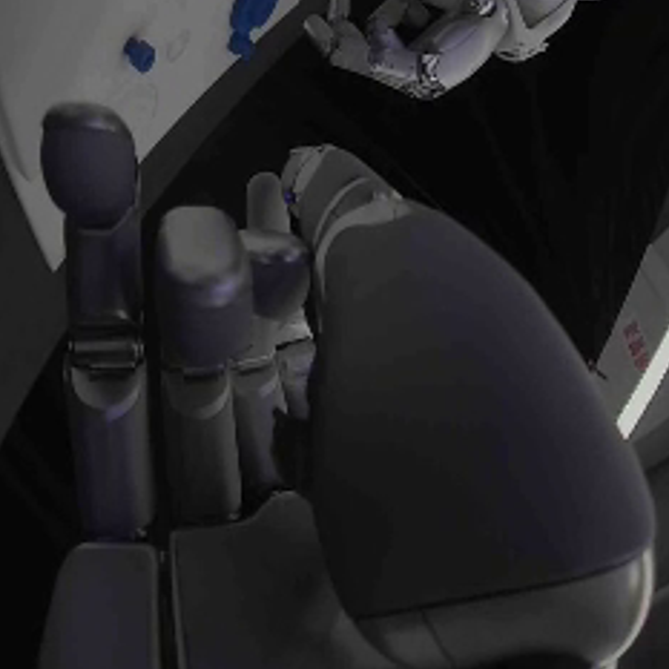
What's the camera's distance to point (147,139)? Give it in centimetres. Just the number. 27.6
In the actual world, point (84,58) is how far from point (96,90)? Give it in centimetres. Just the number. 2.5
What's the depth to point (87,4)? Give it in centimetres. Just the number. 12.0
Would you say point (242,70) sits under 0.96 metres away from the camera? yes
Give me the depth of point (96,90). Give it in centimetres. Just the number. 16.4
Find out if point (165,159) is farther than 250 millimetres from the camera yes
